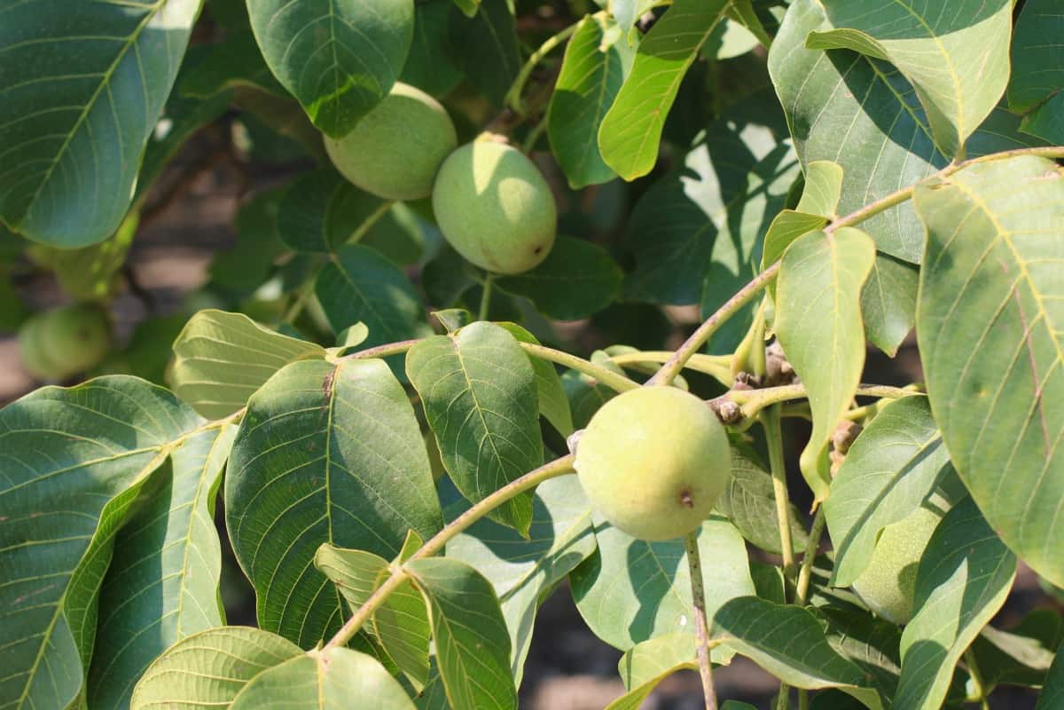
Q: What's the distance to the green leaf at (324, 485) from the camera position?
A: 49.4 centimeters.
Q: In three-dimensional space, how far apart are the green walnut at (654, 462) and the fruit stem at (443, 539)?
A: 7.0 centimeters.
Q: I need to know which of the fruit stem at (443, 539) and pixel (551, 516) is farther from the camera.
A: Pixel (551, 516).
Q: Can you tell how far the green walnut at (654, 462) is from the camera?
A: 43.4 centimeters.
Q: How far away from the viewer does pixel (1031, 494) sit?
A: 41.6 centimeters.
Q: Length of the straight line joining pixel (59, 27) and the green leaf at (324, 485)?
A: 21.3 centimeters.
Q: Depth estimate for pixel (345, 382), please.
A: 50.3 centimeters.
